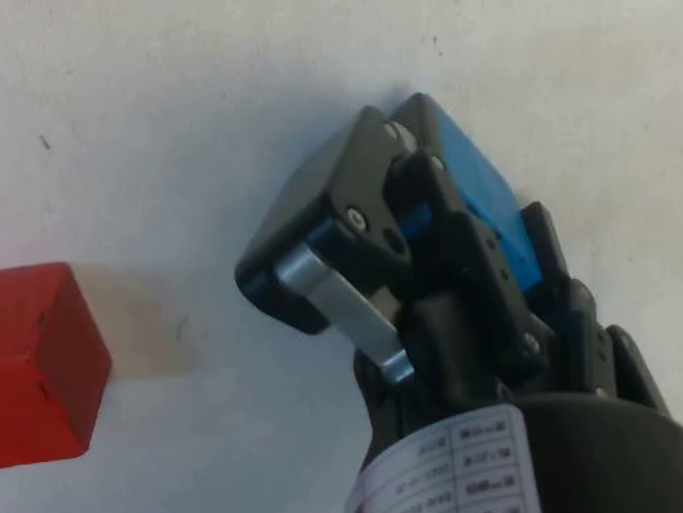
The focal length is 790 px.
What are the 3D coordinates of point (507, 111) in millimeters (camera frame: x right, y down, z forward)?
(53, -47, 258)

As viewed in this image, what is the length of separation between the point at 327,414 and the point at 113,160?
0.464 feet

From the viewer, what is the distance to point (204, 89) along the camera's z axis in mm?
251

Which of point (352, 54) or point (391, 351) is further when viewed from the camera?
point (352, 54)

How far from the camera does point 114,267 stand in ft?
0.950

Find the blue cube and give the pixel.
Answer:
[480,182]

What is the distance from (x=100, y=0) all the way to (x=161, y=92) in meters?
0.031

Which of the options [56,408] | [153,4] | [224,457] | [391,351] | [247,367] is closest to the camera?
[391,351]

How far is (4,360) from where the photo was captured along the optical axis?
24.9 cm

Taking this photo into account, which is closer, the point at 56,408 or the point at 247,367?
the point at 56,408

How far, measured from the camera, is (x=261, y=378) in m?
0.325

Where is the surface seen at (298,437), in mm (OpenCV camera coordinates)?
(-19, 80, 348)

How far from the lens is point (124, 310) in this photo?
30.2cm

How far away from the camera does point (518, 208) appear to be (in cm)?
26.3

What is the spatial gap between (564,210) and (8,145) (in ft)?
0.611

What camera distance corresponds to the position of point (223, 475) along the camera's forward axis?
1.185ft

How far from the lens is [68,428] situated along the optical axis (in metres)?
0.267

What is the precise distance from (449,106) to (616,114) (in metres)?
0.055
